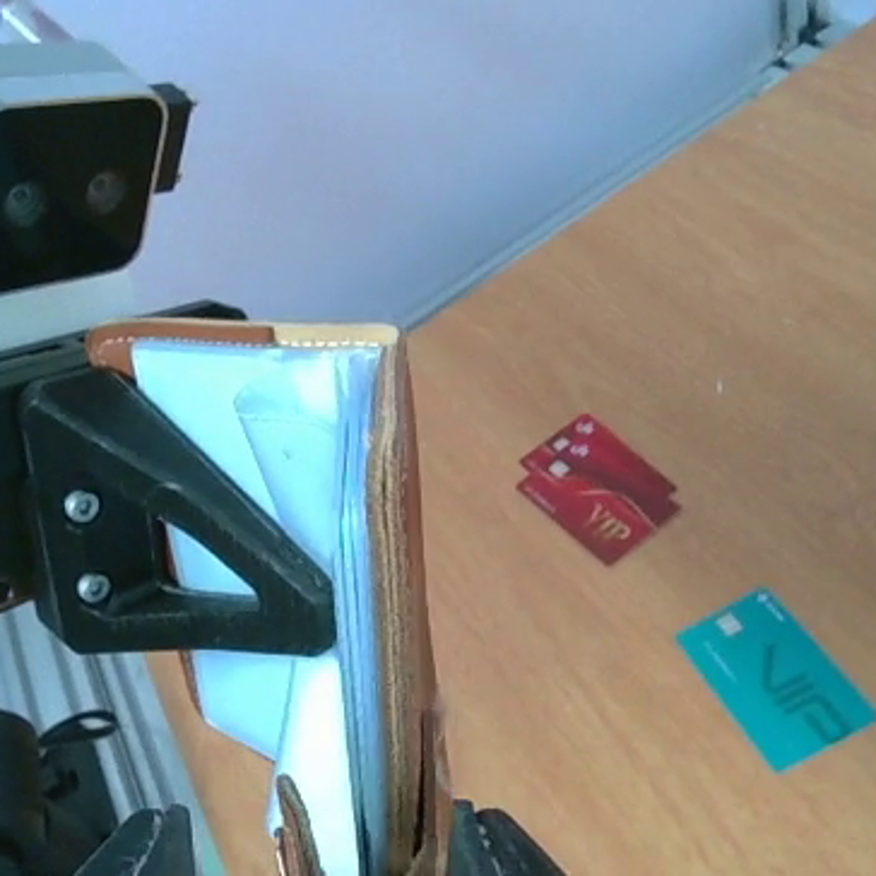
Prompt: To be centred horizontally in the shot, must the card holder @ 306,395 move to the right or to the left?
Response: right

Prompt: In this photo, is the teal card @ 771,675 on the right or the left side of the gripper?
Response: right

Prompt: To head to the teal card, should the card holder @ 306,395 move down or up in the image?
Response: down

